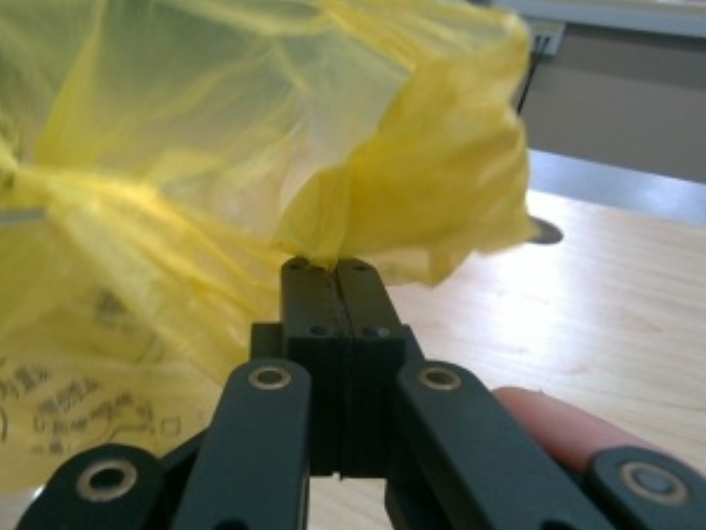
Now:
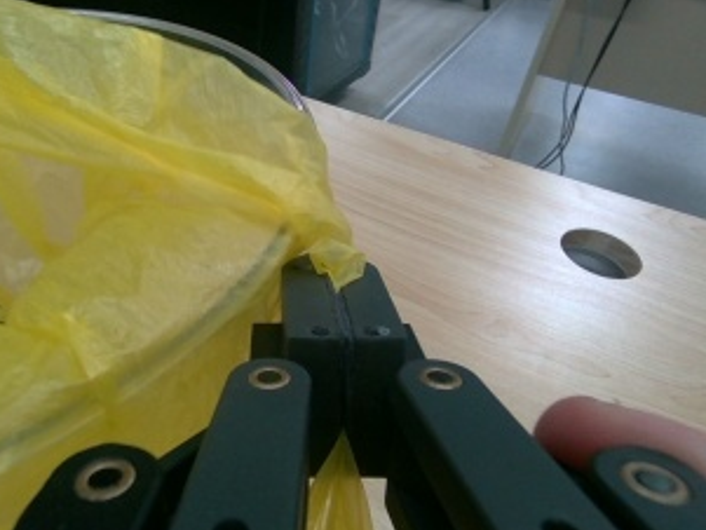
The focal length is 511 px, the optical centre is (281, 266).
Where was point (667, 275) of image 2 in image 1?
[583, 241]
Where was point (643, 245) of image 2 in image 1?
[563, 223]
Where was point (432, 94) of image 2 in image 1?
hidden
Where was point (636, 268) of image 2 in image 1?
[560, 236]
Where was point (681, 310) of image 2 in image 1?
[596, 262]
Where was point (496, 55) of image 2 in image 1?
hidden
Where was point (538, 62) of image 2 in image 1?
hidden
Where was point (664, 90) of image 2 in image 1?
[573, 144]
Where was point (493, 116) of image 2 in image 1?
hidden
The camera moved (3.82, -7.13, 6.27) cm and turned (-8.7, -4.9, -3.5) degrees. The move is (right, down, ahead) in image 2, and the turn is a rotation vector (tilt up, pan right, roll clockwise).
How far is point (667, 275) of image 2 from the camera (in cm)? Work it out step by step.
Same point in image 1: (583, 241)
Lens distortion: small
Corrected for the turn = (583, 241) rotated by (8.7, 4.9, 3.5) degrees = (655, 180)
Shift in y = 180 - 275 = -95 px
Pixels from centre = 180 - 266 = -86 px
Depth = (focal length * move down - pixels from centre * move ahead) / shift = (511 * (-7.13) - (-86) * 6.27) / (-95) = (-3643.43 - (-539.22)) / (-95) = -3104.21 / (-95) = 32.7 cm
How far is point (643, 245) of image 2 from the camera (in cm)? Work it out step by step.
Same point in image 1: (563, 223)
Lens distortion: small
Corrected for the turn = (563, 223) rotated by (8.7, 4.9, 3.5) degrees = (635, 159)
Shift in y = 159 - 245 = -86 px
Pixels from centre = 159 - 266 = -107 px
Depth = (focal length * move down - pixels from centre * move ahead) / shift = (511 * (-7.13) - (-107) * 6.27) / (-86) = (-3643.43 - (-670.89)) / (-86) = -2972.54 / (-86) = 34.6 cm
